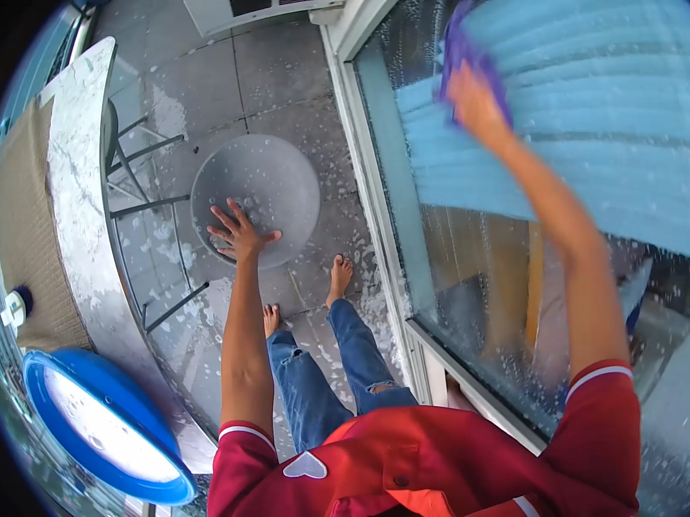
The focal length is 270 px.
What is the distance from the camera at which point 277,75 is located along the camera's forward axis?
31.78 inches

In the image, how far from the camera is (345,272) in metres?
1.040

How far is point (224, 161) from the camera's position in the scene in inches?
18.46

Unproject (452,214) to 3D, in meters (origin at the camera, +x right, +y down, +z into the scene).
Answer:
(0.243, -0.103, 0.565)

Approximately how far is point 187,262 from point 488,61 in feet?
3.491

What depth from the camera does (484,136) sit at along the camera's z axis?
1.092 feet

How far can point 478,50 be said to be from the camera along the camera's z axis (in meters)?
0.288

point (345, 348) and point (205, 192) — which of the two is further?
point (345, 348)

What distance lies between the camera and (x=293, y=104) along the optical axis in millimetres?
851

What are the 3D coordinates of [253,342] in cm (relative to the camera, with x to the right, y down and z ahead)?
(-12.0, 10.5, 31.3)

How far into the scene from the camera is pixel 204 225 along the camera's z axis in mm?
496

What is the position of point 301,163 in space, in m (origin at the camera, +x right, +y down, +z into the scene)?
(-0.092, -0.190, 0.505)

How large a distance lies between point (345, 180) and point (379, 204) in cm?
17.1

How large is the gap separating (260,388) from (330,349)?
3.006 feet

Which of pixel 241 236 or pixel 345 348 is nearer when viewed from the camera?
pixel 241 236

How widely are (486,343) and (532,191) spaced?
45.4 centimetres

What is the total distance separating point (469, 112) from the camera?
35.6 cm

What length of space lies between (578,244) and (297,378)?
66.0 cm

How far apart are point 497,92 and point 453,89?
115 millimetres

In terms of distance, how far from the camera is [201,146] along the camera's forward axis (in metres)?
0.795
